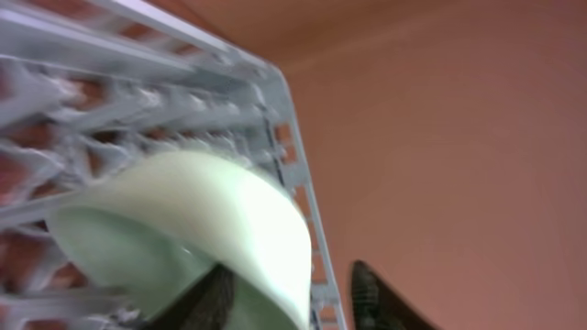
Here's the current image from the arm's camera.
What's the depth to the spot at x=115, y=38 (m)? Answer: Estimated at 0.203 m.
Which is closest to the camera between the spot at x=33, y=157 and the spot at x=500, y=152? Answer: The spot at x=33, y=157 is nearer.
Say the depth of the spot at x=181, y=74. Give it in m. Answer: Looks like 0.293 m.
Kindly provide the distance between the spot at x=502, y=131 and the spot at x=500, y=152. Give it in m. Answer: I'd say 0.035 m.
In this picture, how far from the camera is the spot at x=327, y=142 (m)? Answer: I'd estimate 0.596 m.
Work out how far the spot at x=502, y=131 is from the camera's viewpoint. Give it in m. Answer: Approximately 0.489 m.
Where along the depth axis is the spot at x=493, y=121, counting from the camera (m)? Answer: That's 0.494 m.
